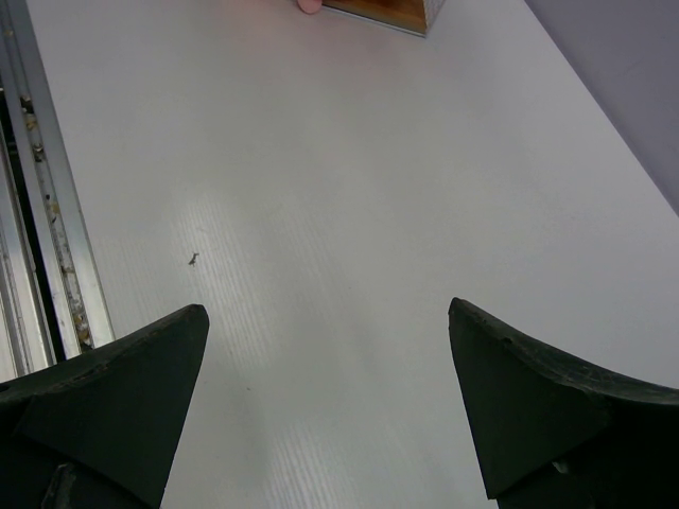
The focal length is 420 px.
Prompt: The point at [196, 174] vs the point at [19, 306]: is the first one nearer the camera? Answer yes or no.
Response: No.

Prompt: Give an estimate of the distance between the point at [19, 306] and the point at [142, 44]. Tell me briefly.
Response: approx 0.280 m

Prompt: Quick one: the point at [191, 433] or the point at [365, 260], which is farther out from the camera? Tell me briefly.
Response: The point at [365, 260], by depth.

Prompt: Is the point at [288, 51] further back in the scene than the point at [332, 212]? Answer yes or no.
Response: Yes.

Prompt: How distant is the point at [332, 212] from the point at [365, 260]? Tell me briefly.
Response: It's about 0.056 m.

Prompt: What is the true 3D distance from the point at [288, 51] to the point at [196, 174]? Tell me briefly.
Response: That's roughly 0.199 m.

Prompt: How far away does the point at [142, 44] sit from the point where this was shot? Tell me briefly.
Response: Roughly 0.418 m.

